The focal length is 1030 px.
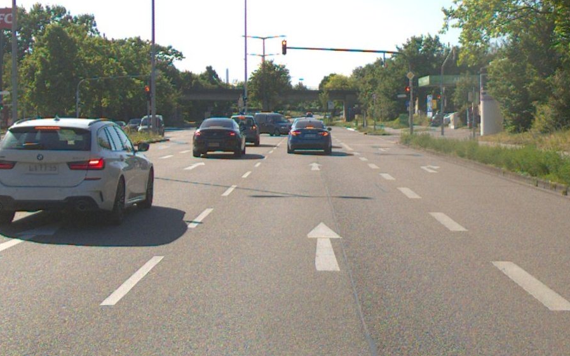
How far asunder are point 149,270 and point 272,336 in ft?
10.6

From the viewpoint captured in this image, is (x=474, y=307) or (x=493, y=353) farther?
(x=474, y=307)

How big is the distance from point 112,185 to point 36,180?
1008mm

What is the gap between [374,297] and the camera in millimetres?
8763

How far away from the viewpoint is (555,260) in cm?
1126

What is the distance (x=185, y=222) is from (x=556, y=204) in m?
7.60

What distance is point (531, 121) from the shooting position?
173 ft

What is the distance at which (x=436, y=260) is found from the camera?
11.3 m

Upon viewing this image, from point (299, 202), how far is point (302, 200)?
11.1 inches

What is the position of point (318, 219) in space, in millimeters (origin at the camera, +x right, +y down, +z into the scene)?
(514, 596, 15547)

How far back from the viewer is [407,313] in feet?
27.1

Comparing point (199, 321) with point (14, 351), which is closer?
point (14, 351)

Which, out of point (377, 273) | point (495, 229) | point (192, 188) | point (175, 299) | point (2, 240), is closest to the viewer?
point (175, 299)

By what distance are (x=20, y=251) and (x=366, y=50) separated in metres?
53.1

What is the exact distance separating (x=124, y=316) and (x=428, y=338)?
2332 mm

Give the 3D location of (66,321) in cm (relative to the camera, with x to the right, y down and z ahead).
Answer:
(-162, 101, 776)

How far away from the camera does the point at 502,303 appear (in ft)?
28.2

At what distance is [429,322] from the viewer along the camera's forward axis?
25.5 feet

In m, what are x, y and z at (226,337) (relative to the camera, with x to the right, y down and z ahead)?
(-0.40, 1.06, 7.25)

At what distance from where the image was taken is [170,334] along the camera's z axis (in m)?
7.27

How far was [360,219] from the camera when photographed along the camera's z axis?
15514 mm

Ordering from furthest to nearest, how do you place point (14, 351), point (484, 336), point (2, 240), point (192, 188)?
point (192, 188)
point (2, 240)
point (484, 336)
point (14, 351)

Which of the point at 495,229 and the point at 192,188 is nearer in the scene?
the point at 495,229
